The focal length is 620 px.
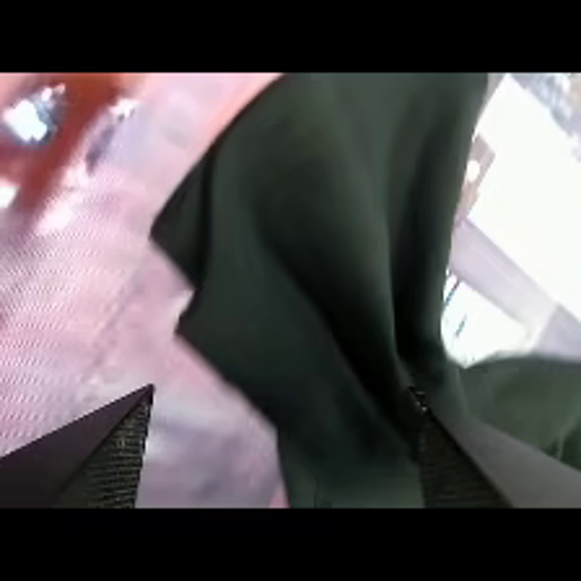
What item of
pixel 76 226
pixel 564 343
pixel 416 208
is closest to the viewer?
pixel 76 226

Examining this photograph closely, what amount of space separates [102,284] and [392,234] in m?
0.123

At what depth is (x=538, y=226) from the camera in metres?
0.317

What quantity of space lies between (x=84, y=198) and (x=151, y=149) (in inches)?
0.97

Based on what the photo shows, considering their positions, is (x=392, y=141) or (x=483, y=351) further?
(x=483, y=351)

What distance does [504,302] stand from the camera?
1.059 ft

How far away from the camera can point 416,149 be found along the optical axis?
0.805ft

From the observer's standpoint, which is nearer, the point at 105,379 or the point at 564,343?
the point at 105,379

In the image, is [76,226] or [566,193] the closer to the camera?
[76,226]

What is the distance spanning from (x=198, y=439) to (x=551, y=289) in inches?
8.77

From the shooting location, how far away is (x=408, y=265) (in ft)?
0.869

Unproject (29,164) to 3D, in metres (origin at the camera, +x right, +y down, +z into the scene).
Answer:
(-0.064, -0.037, 0.167)

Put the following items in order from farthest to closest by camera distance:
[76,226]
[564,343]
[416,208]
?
[564,343] > [416,208] > [76,226]

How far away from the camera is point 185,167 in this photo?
19.2 cm

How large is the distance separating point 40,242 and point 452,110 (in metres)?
0.163

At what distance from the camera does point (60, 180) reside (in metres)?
0.172

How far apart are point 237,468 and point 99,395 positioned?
0.073 metres

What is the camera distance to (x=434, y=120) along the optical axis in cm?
24.3

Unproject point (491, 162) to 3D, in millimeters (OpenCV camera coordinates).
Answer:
(99, -62, 278)

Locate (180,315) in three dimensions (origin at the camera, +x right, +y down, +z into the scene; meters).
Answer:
(-0.030, 0.005, 0.210)

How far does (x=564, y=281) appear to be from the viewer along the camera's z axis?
0.351m

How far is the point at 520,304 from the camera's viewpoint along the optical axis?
1.090 ft

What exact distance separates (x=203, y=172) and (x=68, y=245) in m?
0.047
